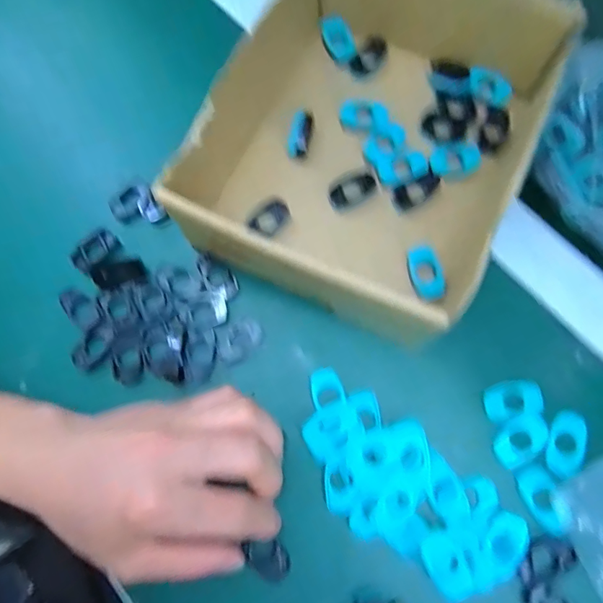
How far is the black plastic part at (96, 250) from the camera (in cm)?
30.0
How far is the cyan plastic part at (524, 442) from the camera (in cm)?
25.9
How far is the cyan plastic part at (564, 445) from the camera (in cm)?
25.6
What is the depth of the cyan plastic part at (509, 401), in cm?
26.8
